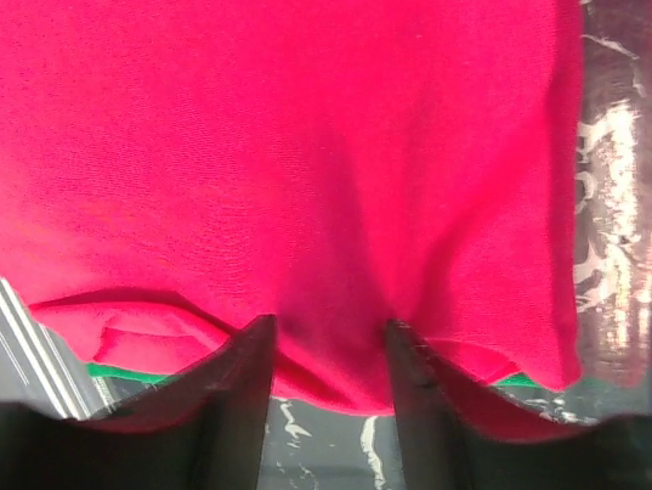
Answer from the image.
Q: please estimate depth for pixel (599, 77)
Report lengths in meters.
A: 0.143m
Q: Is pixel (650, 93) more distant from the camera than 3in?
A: Yes
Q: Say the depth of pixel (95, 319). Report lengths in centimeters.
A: 18.9cm
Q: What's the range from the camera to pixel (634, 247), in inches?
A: 6.2in
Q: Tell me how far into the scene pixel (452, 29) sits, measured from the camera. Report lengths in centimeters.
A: 12.4cm
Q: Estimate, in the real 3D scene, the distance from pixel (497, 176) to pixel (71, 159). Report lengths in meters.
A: 0.137m
